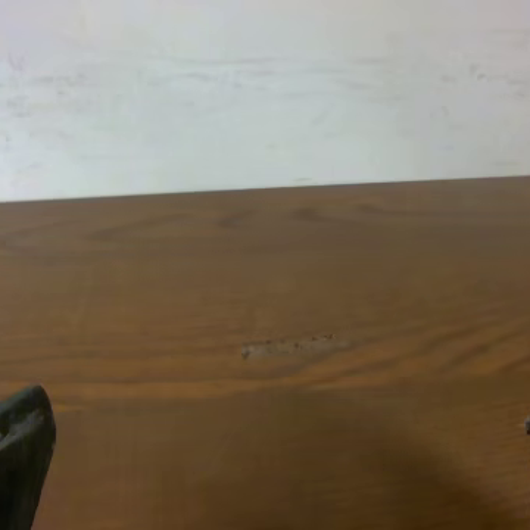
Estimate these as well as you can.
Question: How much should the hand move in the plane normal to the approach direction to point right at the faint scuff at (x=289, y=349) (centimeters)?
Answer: right 0.2, then down 13.4

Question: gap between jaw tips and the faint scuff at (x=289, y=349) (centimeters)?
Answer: 26.1

